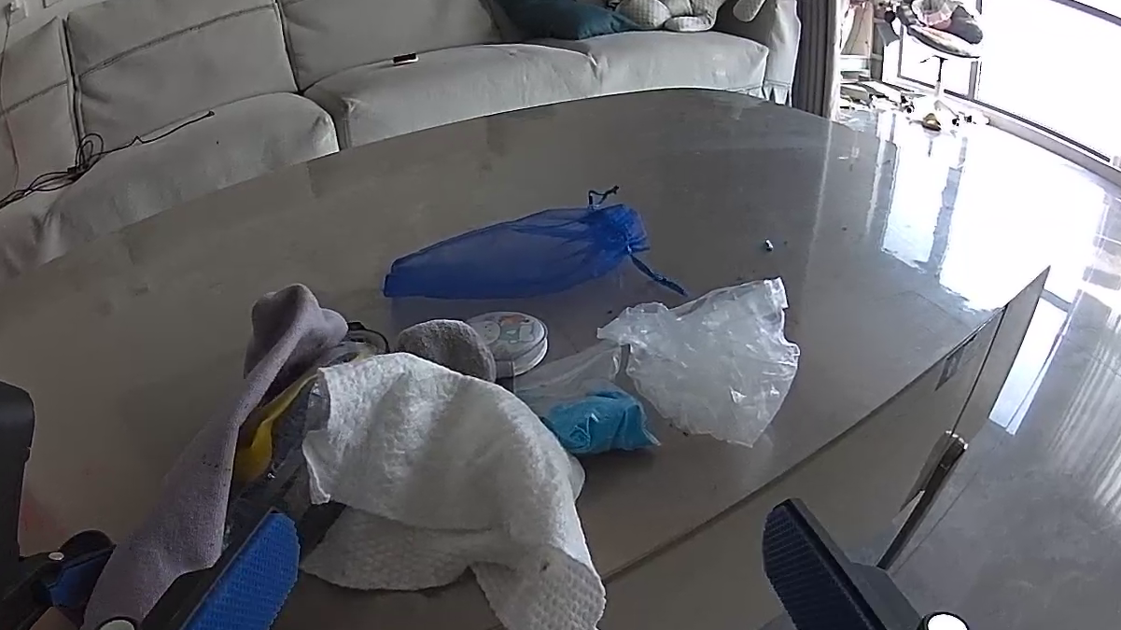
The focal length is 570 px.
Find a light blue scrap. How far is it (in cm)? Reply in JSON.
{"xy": [596, 427], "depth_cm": 23.2}
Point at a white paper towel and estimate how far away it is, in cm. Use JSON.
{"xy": [456, 488], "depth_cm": 21.2}
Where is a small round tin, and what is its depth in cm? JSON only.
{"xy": [508, 339], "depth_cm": 29.7}
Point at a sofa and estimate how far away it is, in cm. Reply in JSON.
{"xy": [344, 31], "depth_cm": 154.1}
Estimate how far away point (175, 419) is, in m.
0.29
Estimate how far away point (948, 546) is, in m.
0.58
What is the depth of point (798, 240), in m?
0.40
